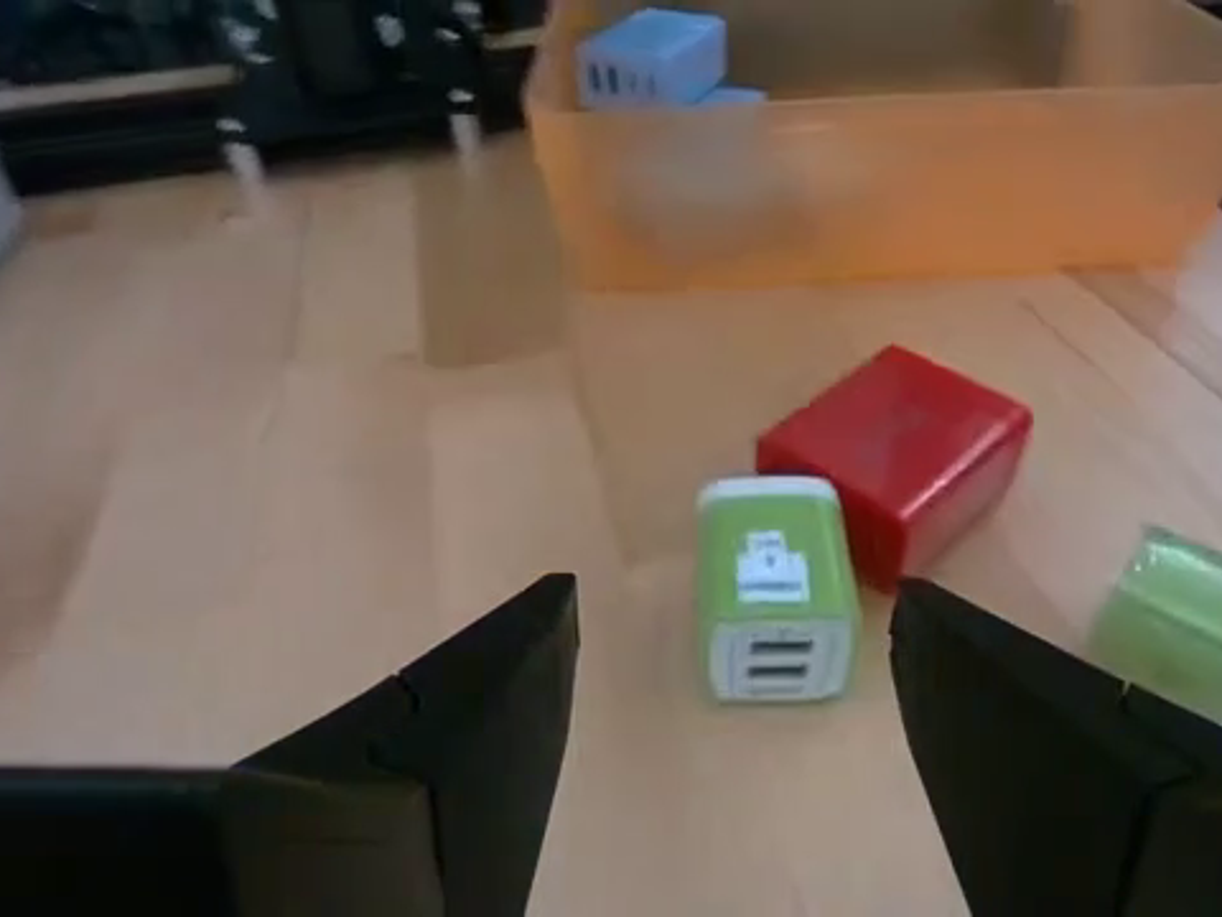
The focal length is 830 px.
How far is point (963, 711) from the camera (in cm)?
8.5
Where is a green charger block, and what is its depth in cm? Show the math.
Location: (780, 607)
Opposite edges: (779, 477), (779, 701)
Size in pixels = 701 - 477 = 224 px
Actual size ≈ 4.8 cm
Distance from the camera = focal length * actual size / size in pixels = 830 * 4.8 / 224 = 17.8 cm
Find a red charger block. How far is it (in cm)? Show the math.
Location: (910, 434)
Opposite edges: (837, 382), (971, 522)
Size in pixels = sqrt((971 - 837)^2 + (522 - 382)^2) = 194 px
Actual size ≈ 4.8 cm
Distance from the camera = focal length * actual size / size in pixels = 830 * 4.8 / 194 = 20.5 cm
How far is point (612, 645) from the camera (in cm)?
19.2
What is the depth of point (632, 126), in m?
0.261
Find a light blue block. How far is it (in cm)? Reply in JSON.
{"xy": [655, 59], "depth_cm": 33.8}
